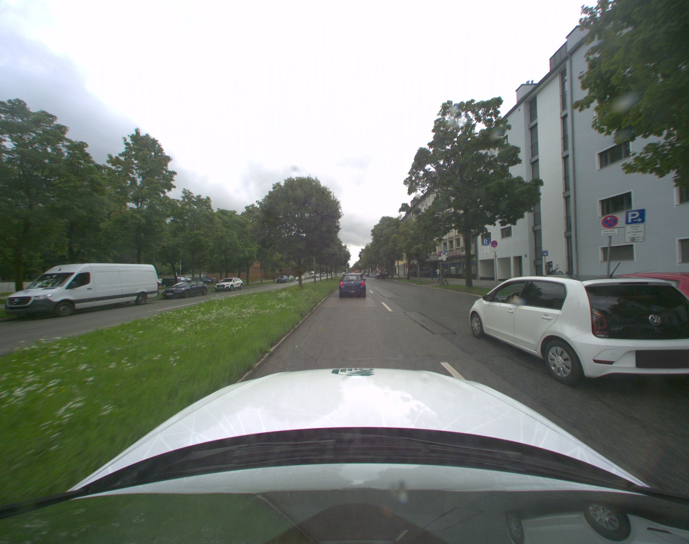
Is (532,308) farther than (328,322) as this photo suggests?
No

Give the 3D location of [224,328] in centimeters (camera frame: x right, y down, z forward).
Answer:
(-282, 129, 581)

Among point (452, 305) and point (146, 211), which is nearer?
point (452, 305)

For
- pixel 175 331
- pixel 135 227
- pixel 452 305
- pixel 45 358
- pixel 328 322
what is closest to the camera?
pixel 45 358

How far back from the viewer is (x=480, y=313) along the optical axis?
574 cm

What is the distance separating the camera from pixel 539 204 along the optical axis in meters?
22.0

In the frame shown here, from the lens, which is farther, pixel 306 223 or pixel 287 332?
pixel 306 223

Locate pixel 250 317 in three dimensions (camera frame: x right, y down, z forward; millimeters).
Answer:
(-2541, 1184, 6612)

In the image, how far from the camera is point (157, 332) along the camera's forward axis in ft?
18.5

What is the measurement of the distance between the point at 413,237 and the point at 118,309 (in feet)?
92.7

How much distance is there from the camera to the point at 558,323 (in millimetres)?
3563

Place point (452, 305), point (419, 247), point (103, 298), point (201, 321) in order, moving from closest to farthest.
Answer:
point (201, 321), point (452, 305), point (103, 298), point (419, 247)

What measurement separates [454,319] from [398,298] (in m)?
6.81

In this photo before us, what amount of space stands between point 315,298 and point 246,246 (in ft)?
89.5

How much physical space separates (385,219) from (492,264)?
27.6 metres

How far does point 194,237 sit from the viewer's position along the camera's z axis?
25943 millimetres

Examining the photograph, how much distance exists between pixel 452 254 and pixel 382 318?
32.4 metres

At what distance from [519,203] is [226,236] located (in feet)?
99.6

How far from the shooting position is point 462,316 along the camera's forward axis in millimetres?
8682

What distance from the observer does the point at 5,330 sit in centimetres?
894

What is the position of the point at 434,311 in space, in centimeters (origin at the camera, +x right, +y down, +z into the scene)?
(324, 154, 978)

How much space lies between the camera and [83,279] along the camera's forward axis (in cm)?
1355

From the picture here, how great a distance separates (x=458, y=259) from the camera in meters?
35.8
